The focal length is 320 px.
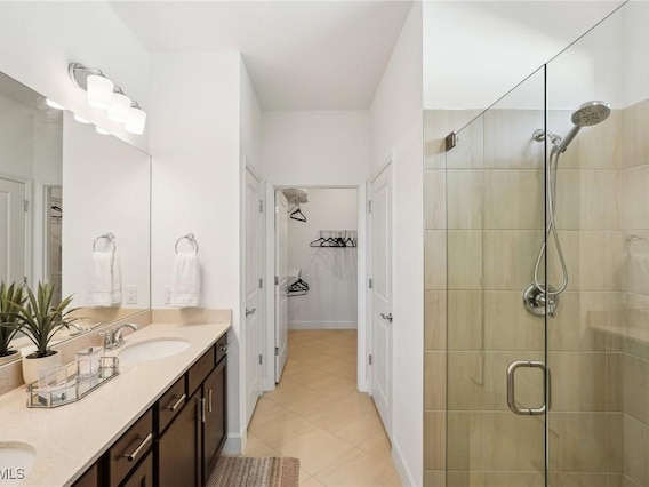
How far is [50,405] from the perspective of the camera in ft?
3.37

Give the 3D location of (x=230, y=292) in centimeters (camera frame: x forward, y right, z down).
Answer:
(214, -64, 33)

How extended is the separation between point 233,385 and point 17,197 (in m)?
1.60

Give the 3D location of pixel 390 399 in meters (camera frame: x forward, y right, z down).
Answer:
(2.33, 0.47, 1.12)

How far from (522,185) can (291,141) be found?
7.16 ft

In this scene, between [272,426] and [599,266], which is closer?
[599,266]

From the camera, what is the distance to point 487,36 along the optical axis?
1.70 m

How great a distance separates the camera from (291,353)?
4.13m

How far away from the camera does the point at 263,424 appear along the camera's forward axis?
2.47 meters

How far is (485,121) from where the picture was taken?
1.54 m

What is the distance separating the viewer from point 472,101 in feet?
5.57

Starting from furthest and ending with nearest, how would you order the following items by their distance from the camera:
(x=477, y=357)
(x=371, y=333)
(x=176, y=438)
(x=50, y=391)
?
(x=371, y=333) → (x=477, y=357) → (x=176, y=438) → (x=50, y=391)

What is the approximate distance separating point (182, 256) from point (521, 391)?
195cm

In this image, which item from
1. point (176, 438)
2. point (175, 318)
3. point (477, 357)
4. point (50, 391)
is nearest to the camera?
point (50, 391)

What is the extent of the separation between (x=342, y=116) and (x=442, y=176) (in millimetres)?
1774

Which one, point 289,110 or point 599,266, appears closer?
point 599,266

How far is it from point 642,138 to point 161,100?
2.50 m

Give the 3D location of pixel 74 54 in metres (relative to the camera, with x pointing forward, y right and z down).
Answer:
(1.53, -1.24, -0.94)

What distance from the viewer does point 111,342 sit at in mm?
1640

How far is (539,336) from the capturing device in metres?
1.35

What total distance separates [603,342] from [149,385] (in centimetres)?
169

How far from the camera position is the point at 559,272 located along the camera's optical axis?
1286 mm

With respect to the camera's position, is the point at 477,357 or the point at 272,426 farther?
the point at 272,426
